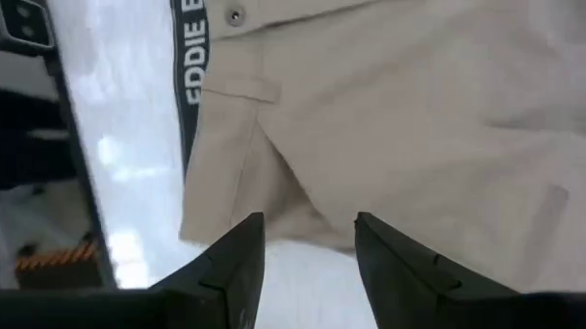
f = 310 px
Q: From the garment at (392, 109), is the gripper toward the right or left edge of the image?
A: left
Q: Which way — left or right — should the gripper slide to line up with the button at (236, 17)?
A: left
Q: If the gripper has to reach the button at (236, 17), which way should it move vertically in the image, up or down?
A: up
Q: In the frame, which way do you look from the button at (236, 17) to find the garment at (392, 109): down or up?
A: down
